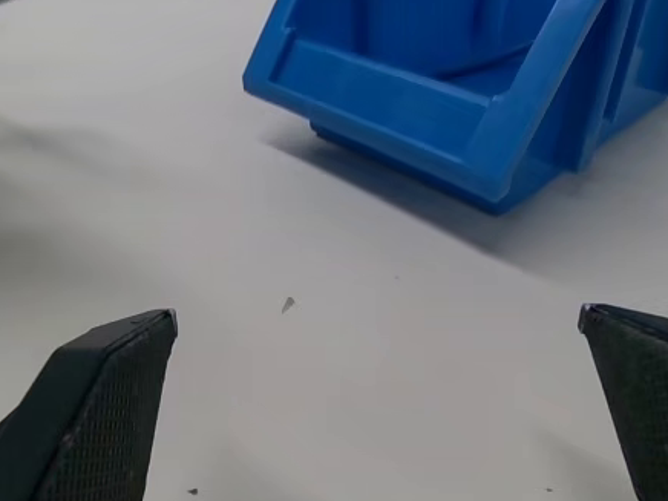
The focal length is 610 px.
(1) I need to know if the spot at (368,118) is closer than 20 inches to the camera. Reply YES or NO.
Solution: YES.
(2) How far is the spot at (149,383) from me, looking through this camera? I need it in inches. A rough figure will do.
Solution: 4 inches.
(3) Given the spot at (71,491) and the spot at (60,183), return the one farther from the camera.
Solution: The spot at (60,183).
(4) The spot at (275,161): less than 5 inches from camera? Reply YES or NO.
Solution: NO.
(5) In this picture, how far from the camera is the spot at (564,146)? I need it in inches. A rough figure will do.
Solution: 8 inches.
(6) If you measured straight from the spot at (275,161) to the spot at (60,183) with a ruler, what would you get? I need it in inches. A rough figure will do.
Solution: 3 inches.
